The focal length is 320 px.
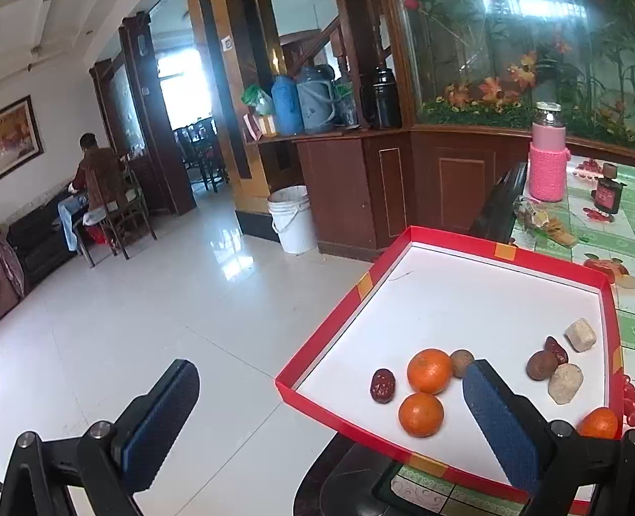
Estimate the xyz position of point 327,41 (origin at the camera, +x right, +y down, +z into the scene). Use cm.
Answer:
(4.7, -132.6, 160.8)

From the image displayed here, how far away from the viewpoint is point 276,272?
188.6 cm

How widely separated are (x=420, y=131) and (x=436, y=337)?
134.4cm

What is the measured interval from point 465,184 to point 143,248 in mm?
2817

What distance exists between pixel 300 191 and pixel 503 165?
1.240 meters

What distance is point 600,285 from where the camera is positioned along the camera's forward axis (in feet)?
0.812

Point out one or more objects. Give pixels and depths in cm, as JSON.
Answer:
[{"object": "red tray", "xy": [330, 348], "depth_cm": 27.0}, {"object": "pink bottle", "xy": [547, 169], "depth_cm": 44.1}]

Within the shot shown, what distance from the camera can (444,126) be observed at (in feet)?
4.228

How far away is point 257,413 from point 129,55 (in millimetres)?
3630

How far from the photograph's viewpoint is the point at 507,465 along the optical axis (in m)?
0.063

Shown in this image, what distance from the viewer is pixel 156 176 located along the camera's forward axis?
3243 mm

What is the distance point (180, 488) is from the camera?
0.794 metres

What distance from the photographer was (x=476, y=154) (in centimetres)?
125.4

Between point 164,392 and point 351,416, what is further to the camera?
point 351,416

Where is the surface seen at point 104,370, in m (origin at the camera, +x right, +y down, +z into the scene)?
(-1.183, 0.603, 1.366)

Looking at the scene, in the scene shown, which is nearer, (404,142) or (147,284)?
(404,142)

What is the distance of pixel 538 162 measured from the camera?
0.450 m
